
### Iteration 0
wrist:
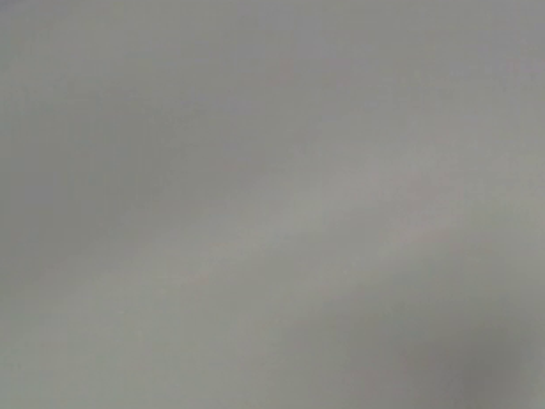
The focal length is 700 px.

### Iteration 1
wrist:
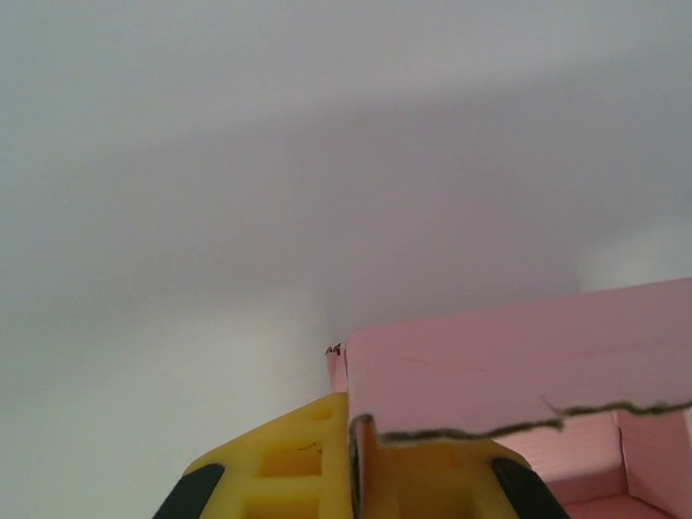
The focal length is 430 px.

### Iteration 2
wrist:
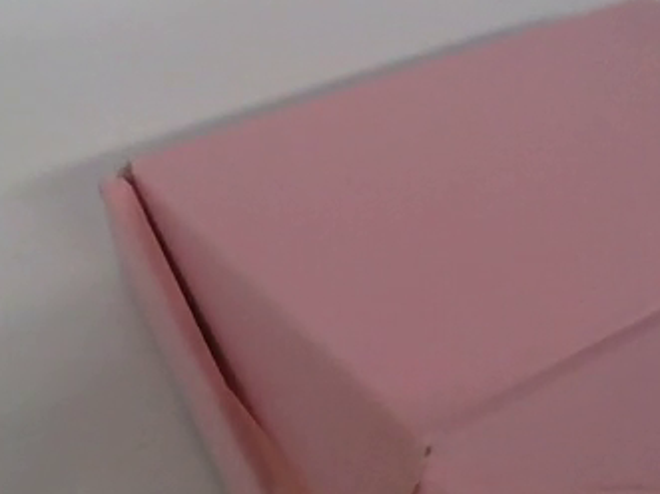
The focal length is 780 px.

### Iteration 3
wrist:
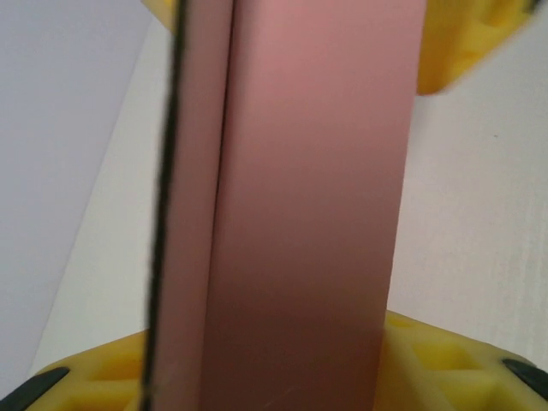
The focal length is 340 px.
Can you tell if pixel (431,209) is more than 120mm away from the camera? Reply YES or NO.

YES.

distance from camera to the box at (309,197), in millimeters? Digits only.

72

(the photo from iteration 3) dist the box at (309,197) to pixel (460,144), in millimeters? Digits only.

167

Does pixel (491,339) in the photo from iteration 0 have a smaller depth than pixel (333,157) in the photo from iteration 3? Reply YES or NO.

NO.

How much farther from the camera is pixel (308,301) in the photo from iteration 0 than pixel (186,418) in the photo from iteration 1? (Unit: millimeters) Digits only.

144

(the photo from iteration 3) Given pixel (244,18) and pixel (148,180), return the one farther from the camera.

pixel (148,180)

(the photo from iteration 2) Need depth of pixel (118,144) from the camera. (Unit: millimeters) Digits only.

205

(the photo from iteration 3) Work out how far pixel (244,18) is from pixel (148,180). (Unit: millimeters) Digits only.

356

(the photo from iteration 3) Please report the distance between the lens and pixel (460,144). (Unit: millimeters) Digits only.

198

